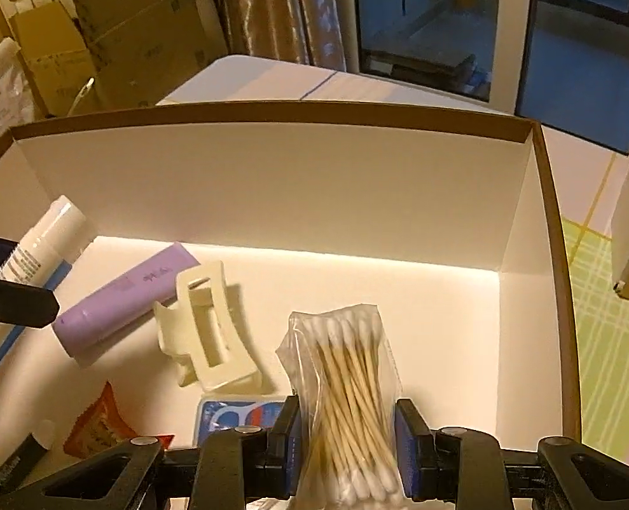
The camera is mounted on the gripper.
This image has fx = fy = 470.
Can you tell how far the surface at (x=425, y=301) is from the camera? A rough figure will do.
Around 0.28 m
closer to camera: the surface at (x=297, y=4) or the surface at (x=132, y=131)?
The surface at (x=132, y=131)
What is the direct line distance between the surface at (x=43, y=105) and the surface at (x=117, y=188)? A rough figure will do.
Around 0.94 m
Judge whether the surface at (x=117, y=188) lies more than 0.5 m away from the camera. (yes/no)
No
